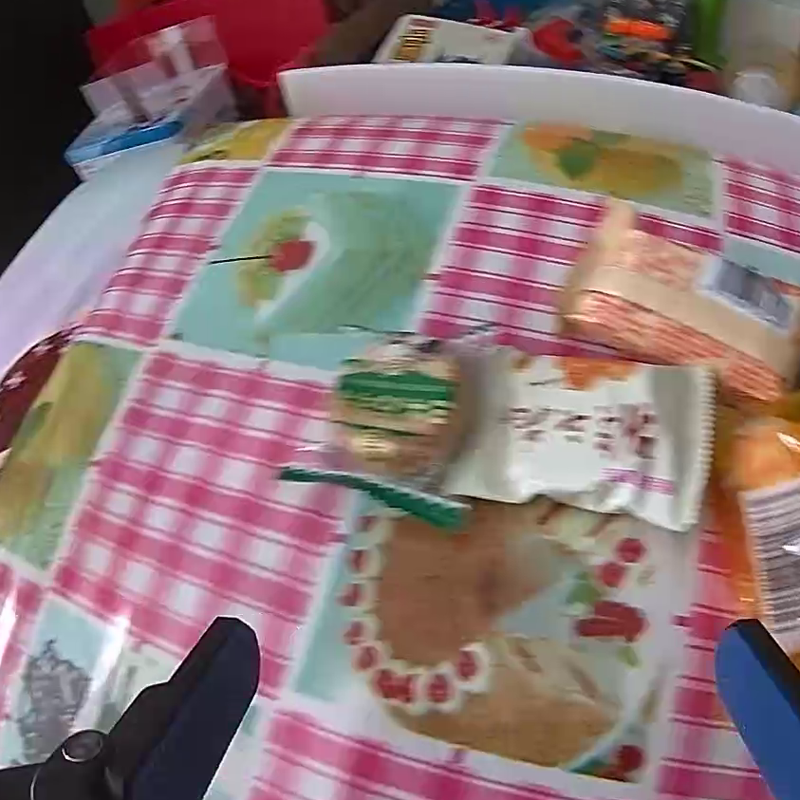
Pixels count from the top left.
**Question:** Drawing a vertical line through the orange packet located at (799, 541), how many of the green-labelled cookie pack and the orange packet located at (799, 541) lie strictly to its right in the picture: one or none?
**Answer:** None.

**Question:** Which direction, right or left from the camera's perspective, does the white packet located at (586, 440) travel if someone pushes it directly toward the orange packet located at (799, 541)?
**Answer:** Right.

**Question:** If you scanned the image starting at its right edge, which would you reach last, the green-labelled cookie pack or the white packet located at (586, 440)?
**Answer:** The green-labelled cookie pack.

